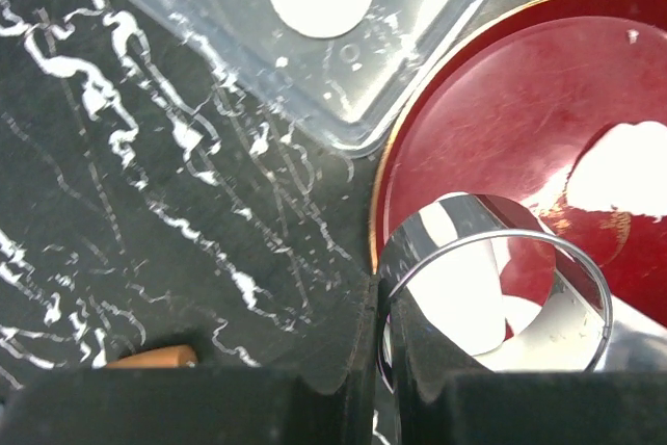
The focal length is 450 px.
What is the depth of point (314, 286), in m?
0.32
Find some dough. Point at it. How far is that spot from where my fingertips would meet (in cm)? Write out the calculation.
Where the fingertips would meet: pixel (382, 288), depth ≈ 14.9 cm
Dough: pixel (322, 7), depth ≈ 28.5 cm
Forward = object depth - fingertip depth = 28.5 - 14.9 = 13.6 cm
Right of the fingertips ≈ -4.1 cm
Down from the fingertips ≈ -16.3 cm
Total distance = sqrt(forward^2 + right^2 + down^2) = sqrt(13.6^2 + (-4.1)^2 + (-16.3)^2) = 21.6 cm
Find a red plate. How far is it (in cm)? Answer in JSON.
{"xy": [604, 58], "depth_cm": 29.9}
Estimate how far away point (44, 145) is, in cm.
29.1
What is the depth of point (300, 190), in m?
0.31
